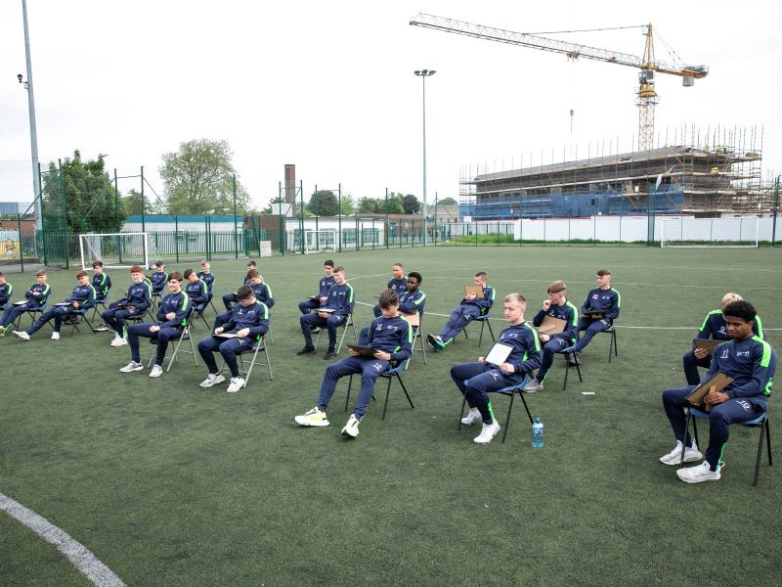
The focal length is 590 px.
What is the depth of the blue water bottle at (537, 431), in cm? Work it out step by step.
Edges: (538, 417), (537, 448)
True span ≈ 31.2 cm
Span in pixels = √((538 - 537)² + (448 - 417)²) = 31 px
Distance from the camera = focal length · true span / span in pixels = 590 · 31.2 / 31 = 593.8 cm
